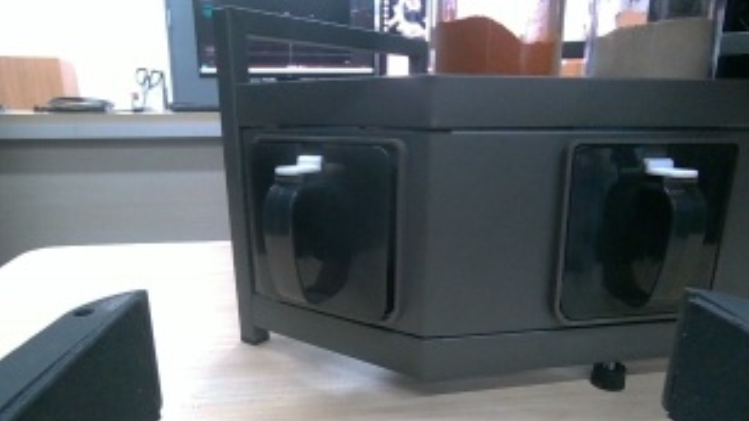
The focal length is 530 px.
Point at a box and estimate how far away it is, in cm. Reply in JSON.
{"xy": [487, 225], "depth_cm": 24.0}
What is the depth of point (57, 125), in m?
1.433
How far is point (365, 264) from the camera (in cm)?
25.1
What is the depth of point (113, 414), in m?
0.084
